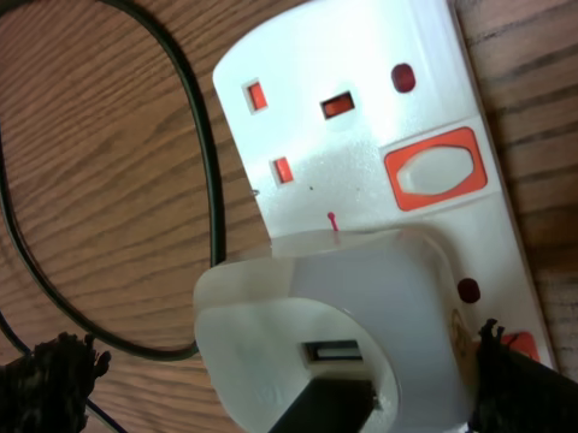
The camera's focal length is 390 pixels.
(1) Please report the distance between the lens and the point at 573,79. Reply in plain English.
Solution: The point at 573,79 has a depth from the camera of 3.8 inches.
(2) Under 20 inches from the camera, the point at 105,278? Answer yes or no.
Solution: Yes.
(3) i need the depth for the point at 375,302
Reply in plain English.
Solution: The point at 375,302 is at a depth of 3.0 inches.
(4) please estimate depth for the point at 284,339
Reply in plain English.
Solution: The picture puts the point at 284,339 at a depth of 3.4 inches.
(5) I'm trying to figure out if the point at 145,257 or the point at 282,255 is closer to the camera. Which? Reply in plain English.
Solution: Of the point at 145,257 and the point at 282,255, the lower depth value goes to the point at 282,255.
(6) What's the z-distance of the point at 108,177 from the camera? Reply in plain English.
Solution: The depth of the point at 108,177 is 7.6 inches.
